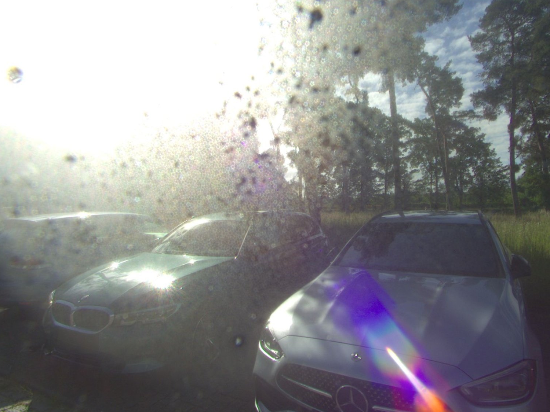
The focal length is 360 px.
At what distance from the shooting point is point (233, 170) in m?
25.2

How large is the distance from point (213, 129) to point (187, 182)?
17.4 meters

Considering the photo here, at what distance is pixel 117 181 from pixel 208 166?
14.2 m

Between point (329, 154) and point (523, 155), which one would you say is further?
point (523, 155)

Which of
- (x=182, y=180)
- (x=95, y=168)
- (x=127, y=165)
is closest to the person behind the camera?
(x=182, y=180)

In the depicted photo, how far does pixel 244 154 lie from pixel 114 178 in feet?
39.9

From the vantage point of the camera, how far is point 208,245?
18.8 ft

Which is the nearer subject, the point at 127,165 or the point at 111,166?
the point at 111,166

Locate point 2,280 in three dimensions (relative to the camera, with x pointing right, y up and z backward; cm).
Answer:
(-357, -95, -490)

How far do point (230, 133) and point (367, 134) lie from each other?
525 cm

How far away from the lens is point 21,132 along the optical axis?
2047cm

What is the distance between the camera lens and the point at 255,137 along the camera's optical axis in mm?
23883

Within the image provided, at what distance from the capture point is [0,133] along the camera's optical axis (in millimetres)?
20206

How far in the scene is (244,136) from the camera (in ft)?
77.1

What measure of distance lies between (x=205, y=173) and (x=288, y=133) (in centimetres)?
1562

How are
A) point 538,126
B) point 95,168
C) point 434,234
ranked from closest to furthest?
point 434,234 < point 95,168 < point 538,126

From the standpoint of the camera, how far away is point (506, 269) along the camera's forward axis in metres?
2.81

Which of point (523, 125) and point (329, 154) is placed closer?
point (329, 154)

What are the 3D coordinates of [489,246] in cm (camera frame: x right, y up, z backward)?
(186, -34, -303)

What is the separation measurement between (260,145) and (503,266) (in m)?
22.2

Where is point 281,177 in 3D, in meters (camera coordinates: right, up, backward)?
(0.19, 0.73, -9.73)

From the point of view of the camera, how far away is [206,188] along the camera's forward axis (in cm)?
2435

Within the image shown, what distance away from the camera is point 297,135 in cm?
960
